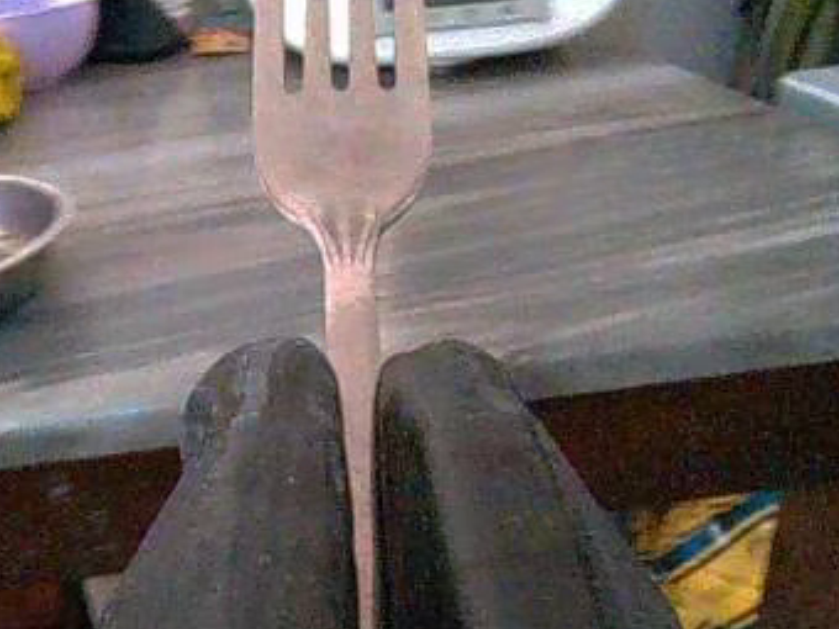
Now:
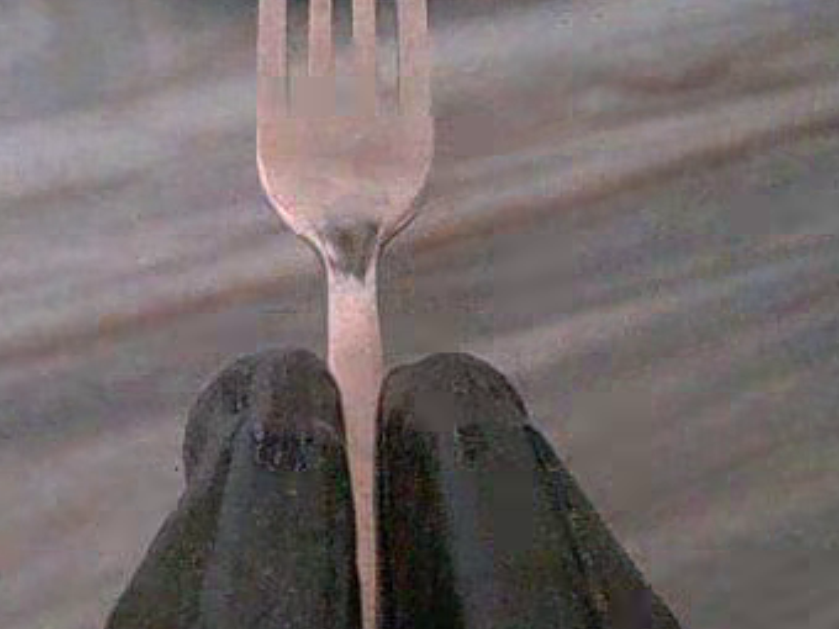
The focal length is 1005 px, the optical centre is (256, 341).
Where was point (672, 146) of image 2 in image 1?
[567, 138]
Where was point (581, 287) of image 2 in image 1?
[505, 179]
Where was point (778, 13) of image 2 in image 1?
[648, 89]
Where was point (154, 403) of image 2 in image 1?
hidden
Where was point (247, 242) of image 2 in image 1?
hidden
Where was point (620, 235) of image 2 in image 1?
[529, 164]
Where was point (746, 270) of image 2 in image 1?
[582, 173]
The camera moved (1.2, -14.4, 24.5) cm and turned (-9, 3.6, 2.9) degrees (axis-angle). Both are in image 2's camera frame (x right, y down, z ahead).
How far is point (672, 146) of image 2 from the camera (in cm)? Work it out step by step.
Match in image 1: (567, 138)
Lens distortion: small
With the camera's turn undone = (567, 138) rotated by (9, -3.6, -2.9) degrees = (497, -43)
Shift in y = -43 - 146 = -189 px
Pixels from centre = -43 - 341 = -384 px
Depth = (focal length * move down - pixels from centre * move ahead) / shift = (1005 * (-14.4) - (-384) * 24.5) / (-189) = (-14472 - (-9408)) / (-189) = -5064 / (-189) = 26.8 cm
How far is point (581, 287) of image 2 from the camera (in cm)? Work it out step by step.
Match in image 1: (505, 179)
Lens distortion: small
With the camera's turn undone = (505, 179) rotated by (9, -3.6, -2.9) degrees = (435, 3)
Shift in y = 3 - 287 = -284 px
Pixels from centre = 3 - 341 = -338 px
Depth = (focal length * move down - pixels from centre * move ahead) / shift = (1005 * (-14.4) - (-338) * 24.5) / (-284) = (-14472 - (-8281)) / (-284) = -6191 / (-284) = 21.8 cm
